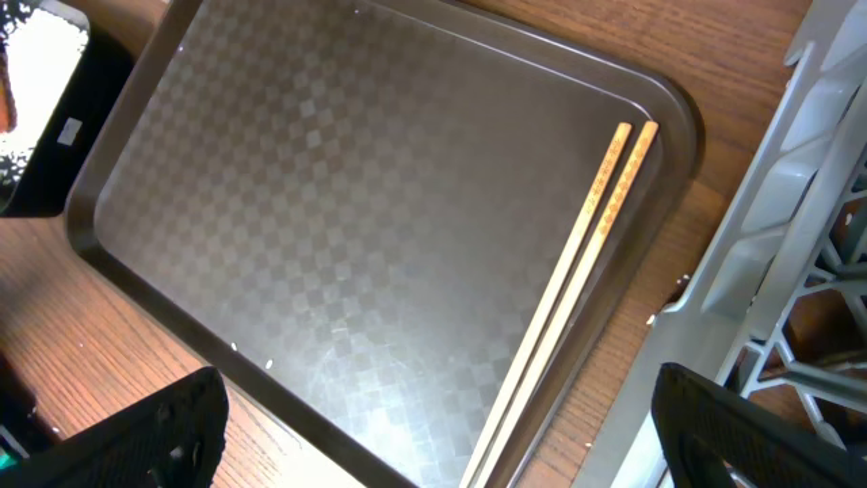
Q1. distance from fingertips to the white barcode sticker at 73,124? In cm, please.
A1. 41.7 centimeters.

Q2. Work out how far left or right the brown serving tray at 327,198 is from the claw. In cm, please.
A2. Left by 7.4 centimeters.

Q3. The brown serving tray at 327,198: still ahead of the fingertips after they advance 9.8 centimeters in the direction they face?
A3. Yes.

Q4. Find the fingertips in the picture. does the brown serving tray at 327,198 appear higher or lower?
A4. Higher.

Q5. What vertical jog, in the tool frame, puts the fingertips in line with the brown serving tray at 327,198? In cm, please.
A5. Down by 3.0 centimeters.

